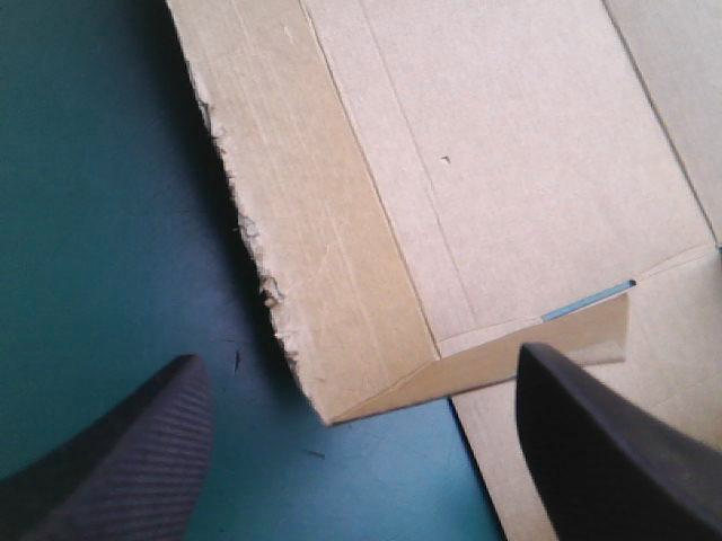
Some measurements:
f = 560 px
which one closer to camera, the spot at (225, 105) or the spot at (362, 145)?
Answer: The spot at (225, 105)
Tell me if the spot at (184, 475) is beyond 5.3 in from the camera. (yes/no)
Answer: No
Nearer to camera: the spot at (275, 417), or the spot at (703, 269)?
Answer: The spot at (275, 417)
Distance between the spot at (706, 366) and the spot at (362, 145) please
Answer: Roughly 8.2 in
